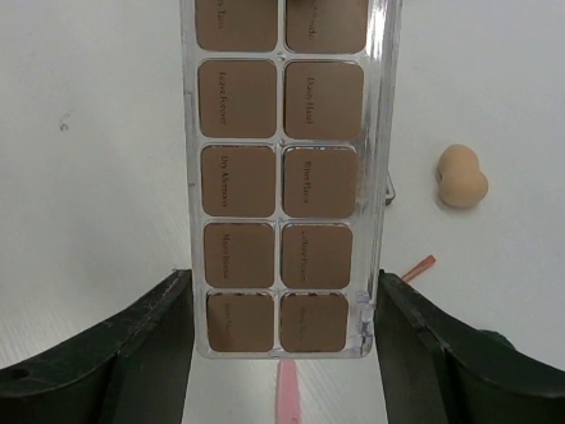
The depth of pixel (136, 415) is 8.9cm.
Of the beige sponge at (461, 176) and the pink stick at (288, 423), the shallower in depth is the pink stick.
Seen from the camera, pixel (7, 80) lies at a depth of 43.8cm.
